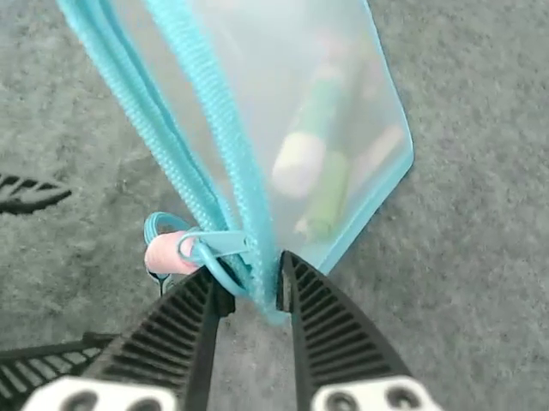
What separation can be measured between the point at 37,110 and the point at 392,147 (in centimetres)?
23.9

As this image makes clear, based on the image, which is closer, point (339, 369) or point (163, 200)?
point (339, 369)

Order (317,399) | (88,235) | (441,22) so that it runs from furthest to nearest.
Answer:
(441,22) → (88,235) → (317,399)

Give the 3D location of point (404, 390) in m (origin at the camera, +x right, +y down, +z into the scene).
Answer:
(0.024, 0.036, 0.075)

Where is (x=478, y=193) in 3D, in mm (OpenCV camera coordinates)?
(145, -9, 287)

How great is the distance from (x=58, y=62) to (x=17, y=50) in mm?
29

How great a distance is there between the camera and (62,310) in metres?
0.235

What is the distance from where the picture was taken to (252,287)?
0.416ft

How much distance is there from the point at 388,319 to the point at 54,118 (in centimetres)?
25.7

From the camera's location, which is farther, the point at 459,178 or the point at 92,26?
the point at 459,178

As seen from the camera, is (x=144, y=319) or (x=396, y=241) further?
(x=396, y=241)

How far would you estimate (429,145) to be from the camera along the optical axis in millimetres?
288

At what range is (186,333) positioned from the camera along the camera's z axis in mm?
95

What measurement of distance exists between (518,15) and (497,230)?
0.605 feet

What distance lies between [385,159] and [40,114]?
0.231 metres

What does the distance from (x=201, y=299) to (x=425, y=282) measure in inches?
7.95

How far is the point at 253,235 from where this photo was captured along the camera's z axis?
4.91 inches

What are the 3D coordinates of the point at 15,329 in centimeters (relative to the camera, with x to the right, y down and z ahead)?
(-15.9, 7.4, 23.0)

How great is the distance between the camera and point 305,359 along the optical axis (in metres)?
0.088

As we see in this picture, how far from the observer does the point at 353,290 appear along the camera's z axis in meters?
0.261

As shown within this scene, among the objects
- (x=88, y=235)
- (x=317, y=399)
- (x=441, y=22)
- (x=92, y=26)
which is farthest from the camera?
(x=441, y=22)

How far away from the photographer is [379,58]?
292mm

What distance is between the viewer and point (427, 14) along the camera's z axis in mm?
309
